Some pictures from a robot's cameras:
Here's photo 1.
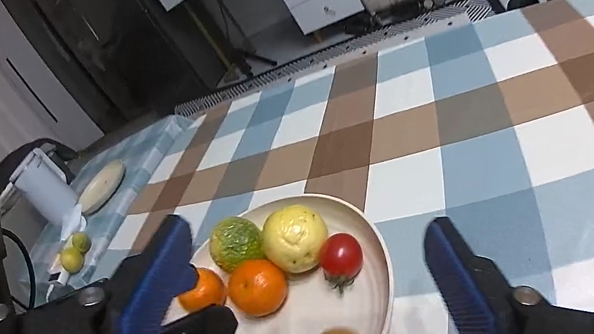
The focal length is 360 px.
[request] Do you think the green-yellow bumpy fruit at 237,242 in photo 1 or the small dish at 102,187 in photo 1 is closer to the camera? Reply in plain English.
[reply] Between the small dish at 102,187 in photo 1 and the green-yellow bumpy fruit at 237,242 in photo 1, the nearer to the camera turns out to be the green-yellow bumpy fruit.
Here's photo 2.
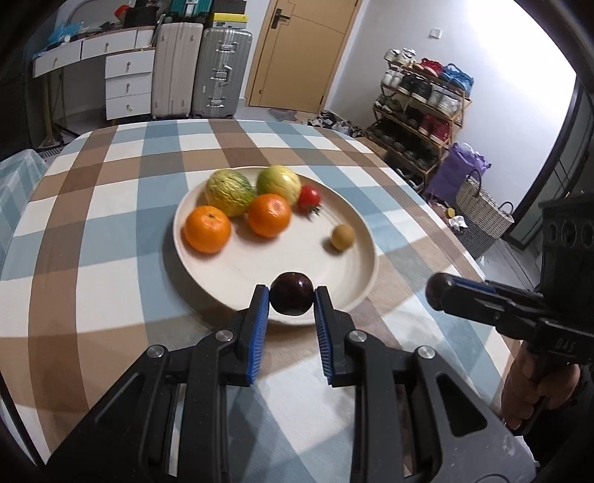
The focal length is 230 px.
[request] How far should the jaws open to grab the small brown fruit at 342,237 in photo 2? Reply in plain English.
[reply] Width-wise, the small brown fruit at 342,237 in photo 2 comes in at 0.031 metres.
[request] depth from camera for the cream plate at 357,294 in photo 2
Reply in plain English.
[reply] The range from the camera to the cream plate at 357,294 in photo 2 is 0.207 metres.
